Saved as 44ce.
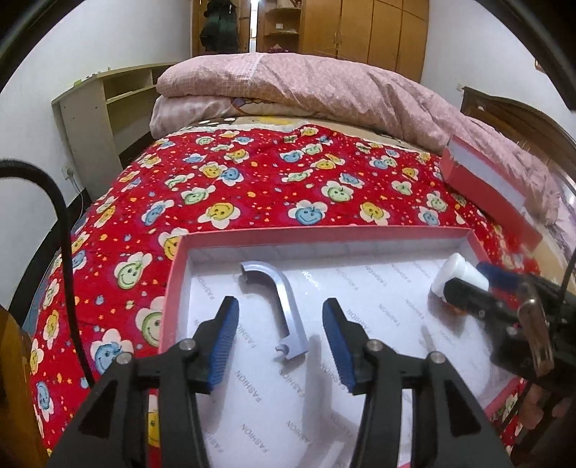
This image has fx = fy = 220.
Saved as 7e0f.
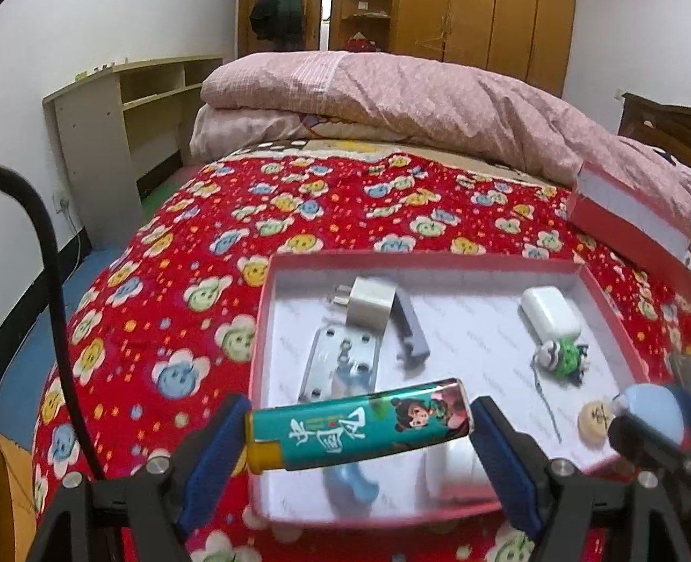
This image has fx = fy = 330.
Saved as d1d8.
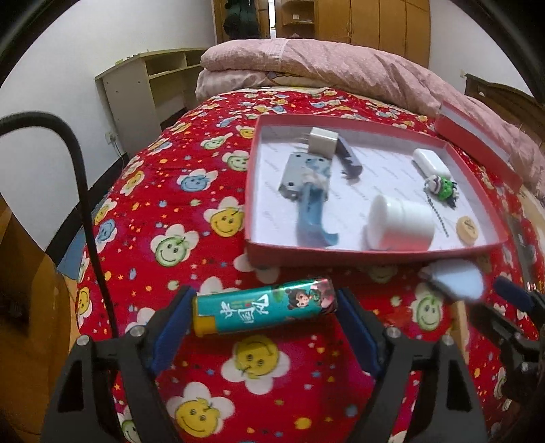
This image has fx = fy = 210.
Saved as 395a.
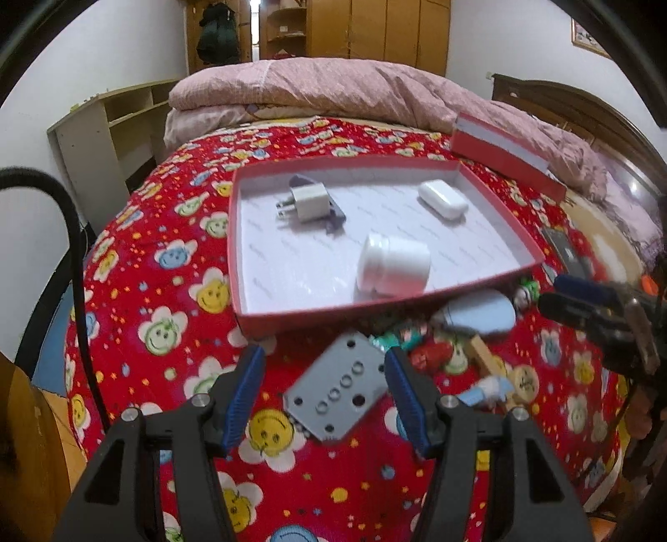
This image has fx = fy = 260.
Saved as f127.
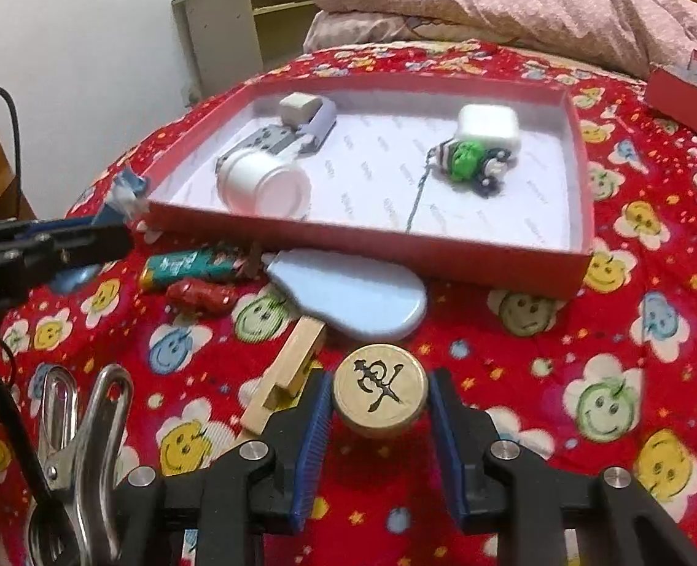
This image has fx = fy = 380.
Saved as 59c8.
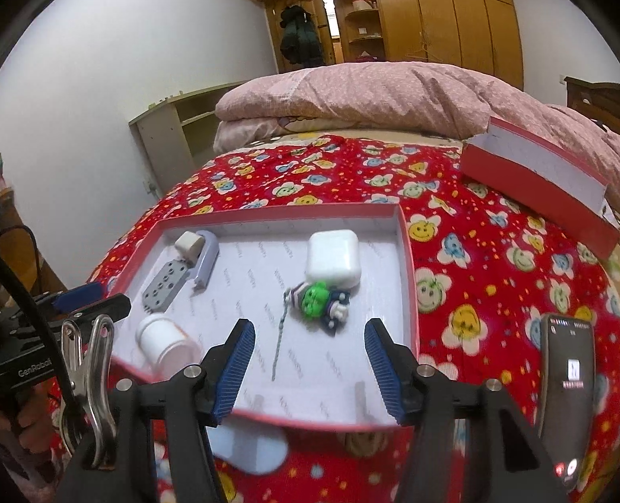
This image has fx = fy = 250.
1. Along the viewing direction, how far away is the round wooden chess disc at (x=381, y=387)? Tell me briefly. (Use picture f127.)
It's roughly 4.4 inches from the lens.
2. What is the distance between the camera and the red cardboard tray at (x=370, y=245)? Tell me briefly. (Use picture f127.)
6.6 inches.
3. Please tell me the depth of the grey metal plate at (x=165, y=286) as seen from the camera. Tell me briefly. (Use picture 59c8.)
That's 8.6 inches.
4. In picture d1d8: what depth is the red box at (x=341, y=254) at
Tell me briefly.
It's roughly 4.5 inches from the lens.
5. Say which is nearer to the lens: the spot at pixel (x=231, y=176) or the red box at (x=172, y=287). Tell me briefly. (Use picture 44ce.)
That's the red box at (x=172, y=287).
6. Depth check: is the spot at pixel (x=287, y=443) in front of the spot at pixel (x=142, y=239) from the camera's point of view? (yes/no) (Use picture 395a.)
Yes
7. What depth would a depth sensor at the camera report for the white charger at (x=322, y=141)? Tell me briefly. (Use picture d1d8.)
It's 7.6 inches away.
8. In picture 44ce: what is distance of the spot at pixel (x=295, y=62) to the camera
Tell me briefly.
I'd say 20.4 inches.
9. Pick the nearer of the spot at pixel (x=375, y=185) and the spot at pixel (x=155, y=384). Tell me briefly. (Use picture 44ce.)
Looks like the spot at pixel (x=155, y=384).
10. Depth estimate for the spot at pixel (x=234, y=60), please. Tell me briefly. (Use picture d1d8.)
Maybe 21.5 inches.
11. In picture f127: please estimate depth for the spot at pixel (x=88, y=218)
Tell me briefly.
Maybe 6.4 inches.
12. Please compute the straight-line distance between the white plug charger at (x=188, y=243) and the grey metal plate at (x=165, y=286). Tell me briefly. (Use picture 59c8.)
It comes to 2.0 inches.
